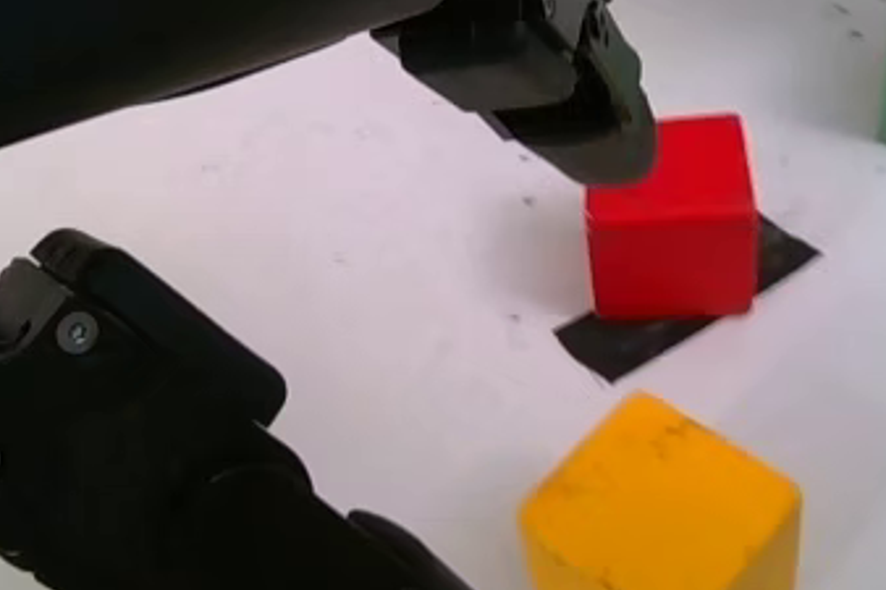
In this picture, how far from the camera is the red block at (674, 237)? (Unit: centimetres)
29.6 centimetres
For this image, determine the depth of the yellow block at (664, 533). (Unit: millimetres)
220 millimetres
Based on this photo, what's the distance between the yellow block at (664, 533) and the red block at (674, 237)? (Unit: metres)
0.102 metres
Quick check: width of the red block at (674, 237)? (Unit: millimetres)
46 millimetres
